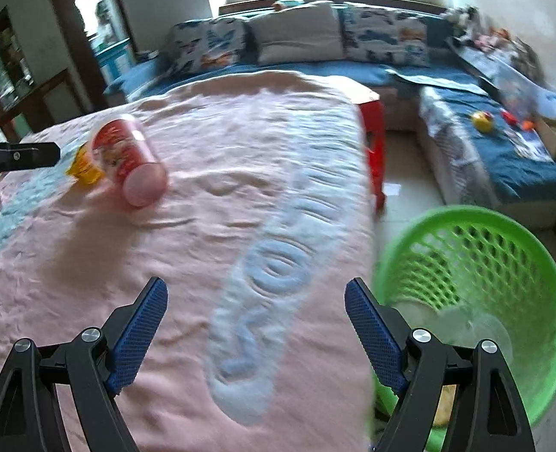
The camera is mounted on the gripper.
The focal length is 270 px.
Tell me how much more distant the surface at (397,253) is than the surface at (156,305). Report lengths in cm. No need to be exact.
14
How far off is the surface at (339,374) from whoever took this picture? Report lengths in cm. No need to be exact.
15
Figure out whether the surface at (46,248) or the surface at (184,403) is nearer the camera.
surface at (184,403)
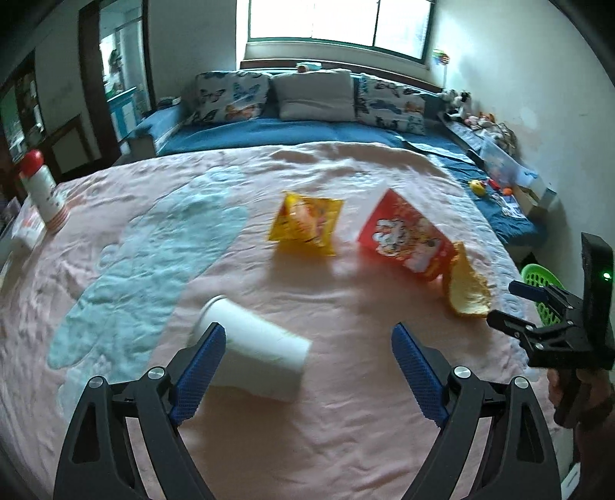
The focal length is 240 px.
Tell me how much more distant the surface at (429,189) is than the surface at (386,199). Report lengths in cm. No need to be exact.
17
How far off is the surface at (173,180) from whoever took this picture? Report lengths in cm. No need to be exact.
38
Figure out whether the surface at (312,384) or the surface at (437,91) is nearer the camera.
surface at (312,384)
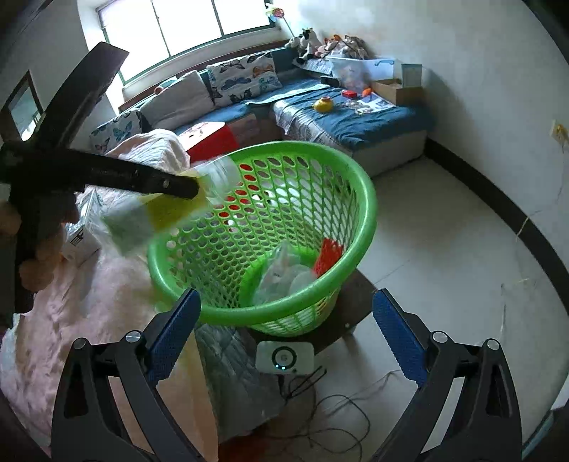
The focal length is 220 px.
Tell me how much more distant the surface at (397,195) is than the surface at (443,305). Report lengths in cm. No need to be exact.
39
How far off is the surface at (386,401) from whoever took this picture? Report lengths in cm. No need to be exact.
49
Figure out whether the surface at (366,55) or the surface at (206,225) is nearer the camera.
surface at (206,225)
